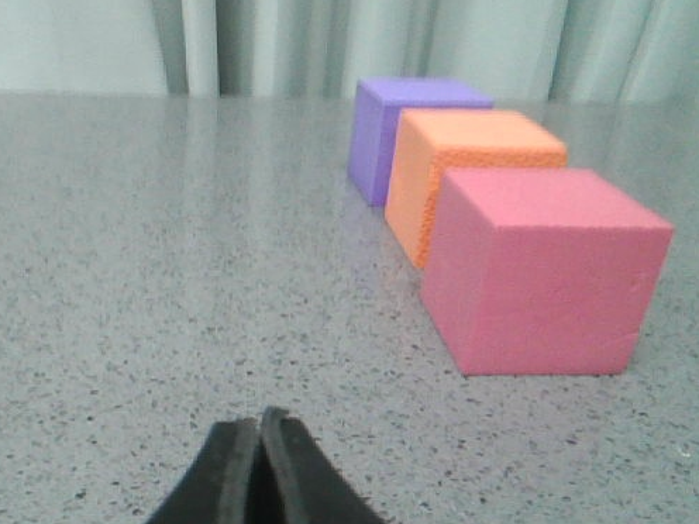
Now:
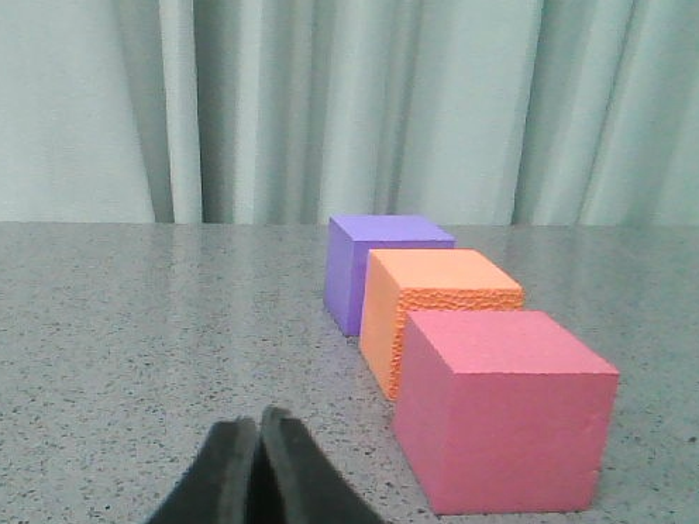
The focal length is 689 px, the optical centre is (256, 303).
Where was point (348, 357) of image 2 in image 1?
[373, 226]
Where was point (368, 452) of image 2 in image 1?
[393, 316]
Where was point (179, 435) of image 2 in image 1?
[198, 297]
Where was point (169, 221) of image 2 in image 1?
[184, 92]
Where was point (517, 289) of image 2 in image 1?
[562, 148]
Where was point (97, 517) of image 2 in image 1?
[115, 371]
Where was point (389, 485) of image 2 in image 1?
[415, 347]
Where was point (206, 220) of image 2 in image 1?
[223, 91]
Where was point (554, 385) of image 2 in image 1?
[602, 239]
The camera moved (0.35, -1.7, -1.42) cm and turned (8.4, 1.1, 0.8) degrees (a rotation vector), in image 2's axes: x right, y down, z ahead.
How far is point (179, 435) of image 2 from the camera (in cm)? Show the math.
Same point in image 1: (198, 297)
Lens distortion: small
Corrected for the turn = (198, 297) rotated by (-8.4, -1.1, -0.8) degrees = (185, 400)
Shift in y = 400 - 435 = -35 px
Pixels from centre = 400 - 303 = 97 px
Depth = (focal length · move down - pixels from centre · move ahead) / shift = (689 · (-1.7) - 97 · (-1.42)) / (-35) = (-1171.3 - (-137.74)) / (-35) = -1033.56 / (-35) = 29.5 cm
